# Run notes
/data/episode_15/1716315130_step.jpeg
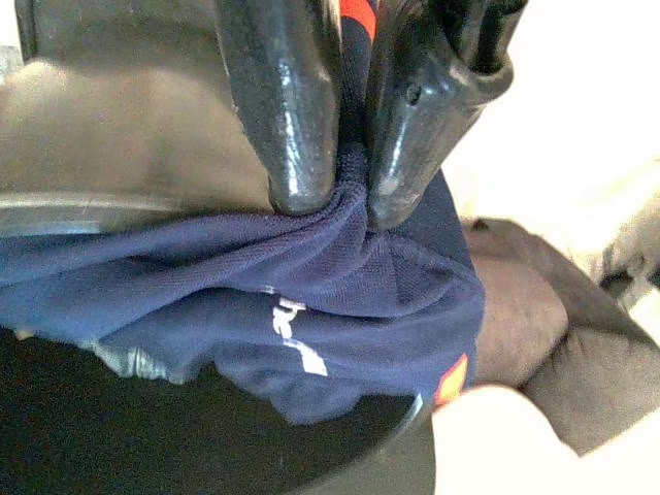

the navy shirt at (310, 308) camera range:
114 mm
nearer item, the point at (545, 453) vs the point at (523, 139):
the point at (545, 453)
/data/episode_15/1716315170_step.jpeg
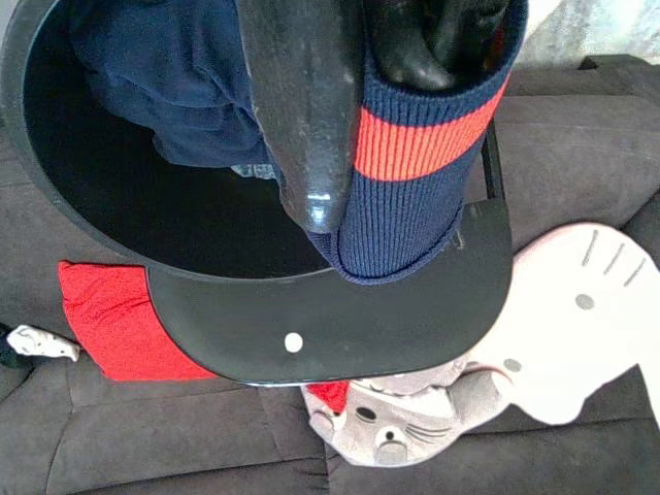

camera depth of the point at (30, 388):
873 mm
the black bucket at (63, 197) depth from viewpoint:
278 mm
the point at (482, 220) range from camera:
461 mm
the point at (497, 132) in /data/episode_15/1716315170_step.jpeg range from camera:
661 mm
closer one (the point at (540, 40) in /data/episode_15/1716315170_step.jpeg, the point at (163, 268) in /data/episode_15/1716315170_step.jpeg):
the point at (163, 268) in /data/episode_15/1716315170_step.jpeg
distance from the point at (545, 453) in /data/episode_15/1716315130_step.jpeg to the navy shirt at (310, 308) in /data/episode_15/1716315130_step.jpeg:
753 mm
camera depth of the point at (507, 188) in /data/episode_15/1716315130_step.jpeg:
991 mm
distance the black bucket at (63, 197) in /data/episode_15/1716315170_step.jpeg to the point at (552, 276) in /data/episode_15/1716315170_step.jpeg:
716 mm
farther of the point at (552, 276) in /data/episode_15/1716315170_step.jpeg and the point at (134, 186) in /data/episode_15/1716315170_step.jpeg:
the point at (552, 276) in /data/episode_15/1716315170_step.jpeg
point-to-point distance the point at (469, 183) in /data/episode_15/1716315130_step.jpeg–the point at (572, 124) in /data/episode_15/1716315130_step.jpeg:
259 mm
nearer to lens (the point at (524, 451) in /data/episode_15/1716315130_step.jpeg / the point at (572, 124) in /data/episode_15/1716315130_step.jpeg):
the point at (524, 451) in /data/episode_15/1716315130_step.jpeg
